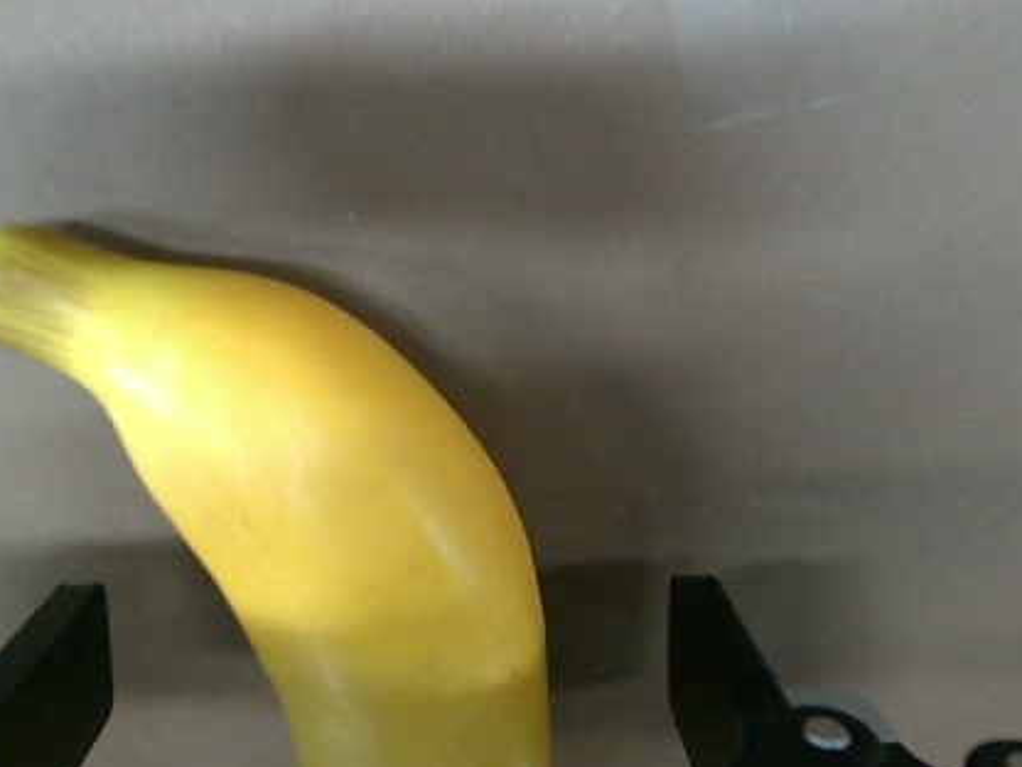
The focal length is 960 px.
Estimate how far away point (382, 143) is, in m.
0.13
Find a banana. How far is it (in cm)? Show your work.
Location: (325, 483)
Endpoints: (205, 567), (439, 396)
Size in the image = sqrt((439 - 205)**2 + (567 - 396)**2) = 290 px
True size ~ 3.7 cm
Distance = focal length * true size / size in the image = 960 * 3.7 / 290 = 12.2 cm
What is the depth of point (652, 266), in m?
0.14
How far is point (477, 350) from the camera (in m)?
0.14
